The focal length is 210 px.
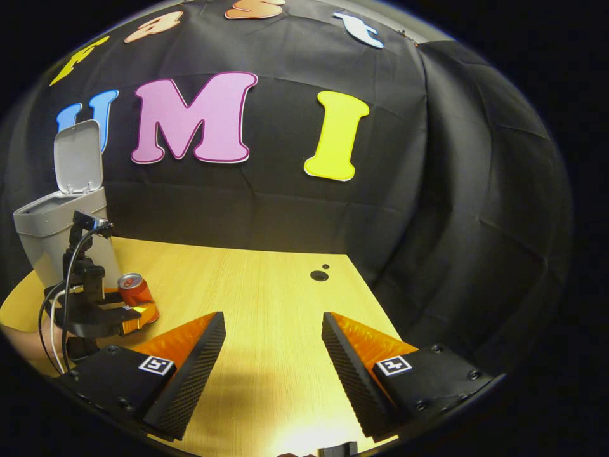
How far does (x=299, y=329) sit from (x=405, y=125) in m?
0.824

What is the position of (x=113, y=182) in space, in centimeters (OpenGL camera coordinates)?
(-59.0, 17.8, -40.4)

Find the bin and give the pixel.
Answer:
(48, 231)

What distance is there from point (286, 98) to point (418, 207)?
25.84 inches

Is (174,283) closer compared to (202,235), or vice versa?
(174,283)

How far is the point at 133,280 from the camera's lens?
249 millimetres

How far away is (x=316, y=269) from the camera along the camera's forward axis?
63.0cm

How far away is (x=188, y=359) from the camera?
0.067 meters

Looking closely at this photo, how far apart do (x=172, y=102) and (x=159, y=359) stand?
628 millimetres

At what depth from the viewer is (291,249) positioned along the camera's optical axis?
701 millimetres

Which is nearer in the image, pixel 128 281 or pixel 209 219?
pixel 128 281

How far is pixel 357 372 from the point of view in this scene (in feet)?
0.227

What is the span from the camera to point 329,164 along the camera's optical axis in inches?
23.03

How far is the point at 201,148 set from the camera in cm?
45.6

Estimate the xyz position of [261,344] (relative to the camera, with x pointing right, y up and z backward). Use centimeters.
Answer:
(-7.3, -25.7, -32.7)

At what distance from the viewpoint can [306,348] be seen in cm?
33.9

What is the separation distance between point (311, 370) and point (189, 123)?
715 millimetres

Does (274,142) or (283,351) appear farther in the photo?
(274,142)
